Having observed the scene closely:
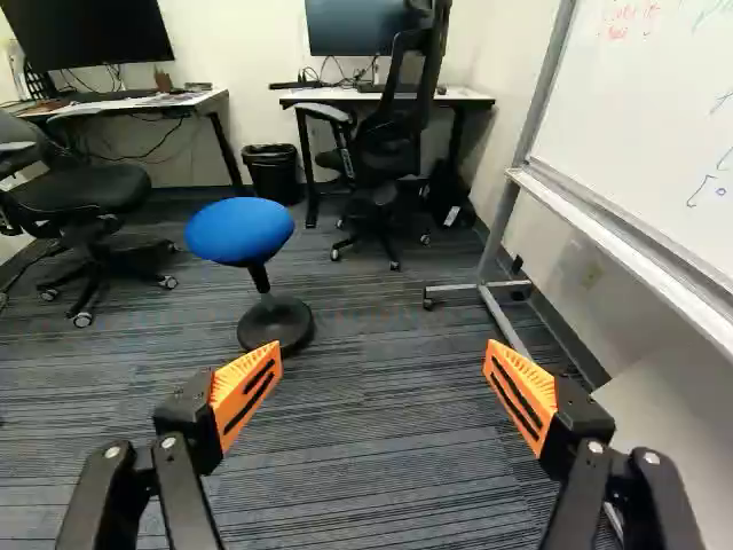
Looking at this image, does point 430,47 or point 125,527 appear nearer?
point 125,527

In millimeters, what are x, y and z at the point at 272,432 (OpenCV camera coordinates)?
(-357, 494, 918)

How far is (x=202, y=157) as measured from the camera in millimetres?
2085

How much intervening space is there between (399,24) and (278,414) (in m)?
2.03

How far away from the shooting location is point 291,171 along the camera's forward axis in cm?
204.0

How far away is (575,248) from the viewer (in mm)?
1103

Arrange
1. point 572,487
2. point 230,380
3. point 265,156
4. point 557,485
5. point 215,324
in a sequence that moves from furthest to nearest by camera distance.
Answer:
point 265,156 → point 215,324 → point 557,485 → point 230,380 → point 572,487

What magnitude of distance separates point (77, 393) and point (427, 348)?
138.4cm

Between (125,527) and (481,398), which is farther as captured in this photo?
(481,398)

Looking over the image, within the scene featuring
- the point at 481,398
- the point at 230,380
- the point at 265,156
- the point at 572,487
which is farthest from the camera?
the point at 265,156

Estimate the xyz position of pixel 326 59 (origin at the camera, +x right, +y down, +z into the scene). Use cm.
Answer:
(-31.5, -143.4, 169.3)

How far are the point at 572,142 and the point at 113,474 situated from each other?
1014 millimetres

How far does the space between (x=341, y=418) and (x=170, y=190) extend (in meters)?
2.42

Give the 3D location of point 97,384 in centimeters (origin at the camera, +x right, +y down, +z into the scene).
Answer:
(-109.0, 38.0, 103.3)

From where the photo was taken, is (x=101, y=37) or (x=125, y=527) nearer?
(x=125, y=527)

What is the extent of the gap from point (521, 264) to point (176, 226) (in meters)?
2.27

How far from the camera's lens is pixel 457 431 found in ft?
3.04

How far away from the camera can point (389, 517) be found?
0.75 meters

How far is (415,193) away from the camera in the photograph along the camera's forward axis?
237.8 centimetres

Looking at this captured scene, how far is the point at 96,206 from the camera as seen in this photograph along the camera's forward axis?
1.06 metres

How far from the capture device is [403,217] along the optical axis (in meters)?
2.08

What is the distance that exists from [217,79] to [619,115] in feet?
7.25

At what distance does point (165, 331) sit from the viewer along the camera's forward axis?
123.3 cm
